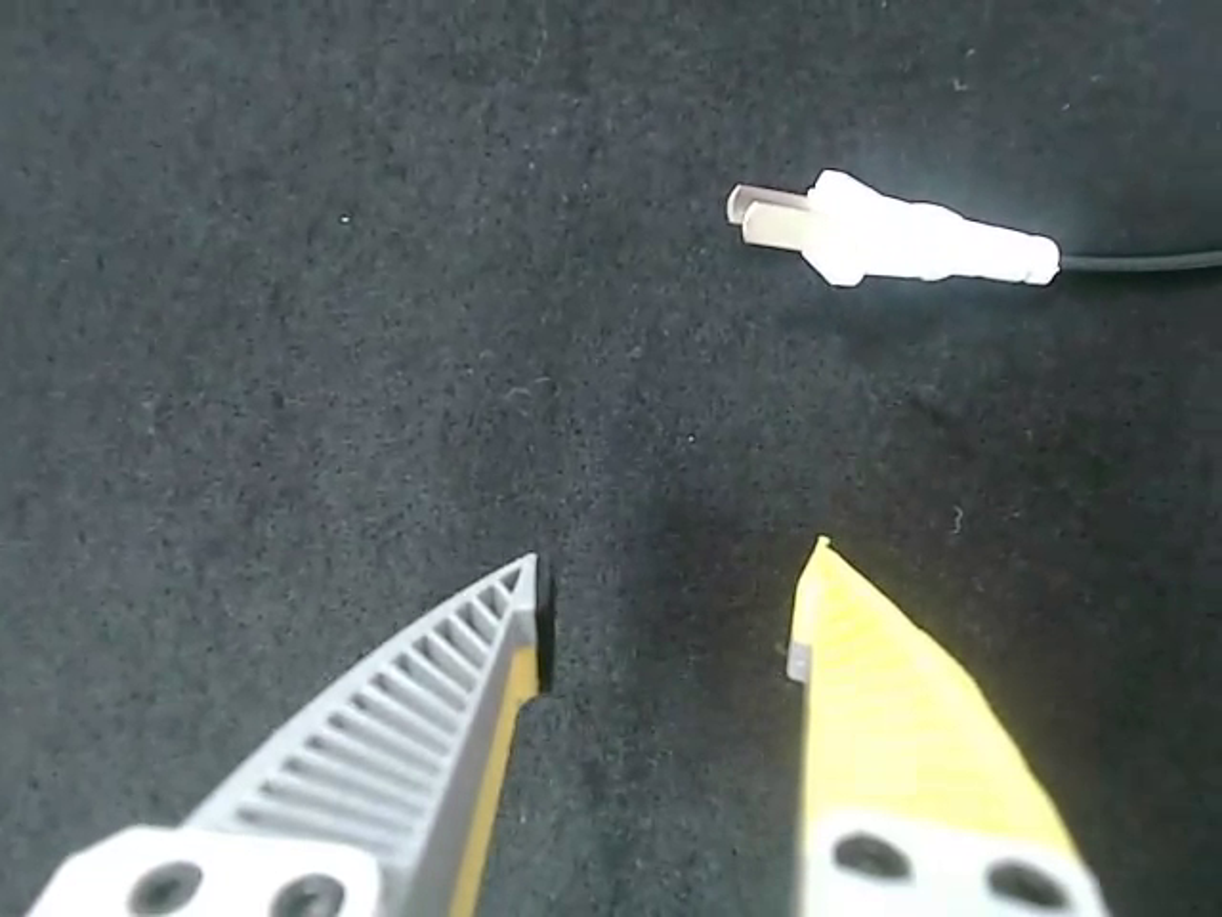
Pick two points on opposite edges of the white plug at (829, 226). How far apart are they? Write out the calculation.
True size: about 4.8 cm
Opposite edges: (732, 195), (999, 280)
Size in the image = sqrt((999 - 732)^2 + (280 - 195)^2) = 280 px
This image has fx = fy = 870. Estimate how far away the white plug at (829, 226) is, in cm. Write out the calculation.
Distance from the camera = focal length * true size / size in the image = 870 * 4.8 / 280 = 14.9 cm
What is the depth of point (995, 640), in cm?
14.7
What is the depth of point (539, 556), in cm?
15.4
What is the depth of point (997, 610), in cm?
14.7
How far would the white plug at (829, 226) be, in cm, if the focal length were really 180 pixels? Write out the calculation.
Distance from the camera = focal length * true size / size in the image = 180 * 4.8 / 280 = 3.1 cm
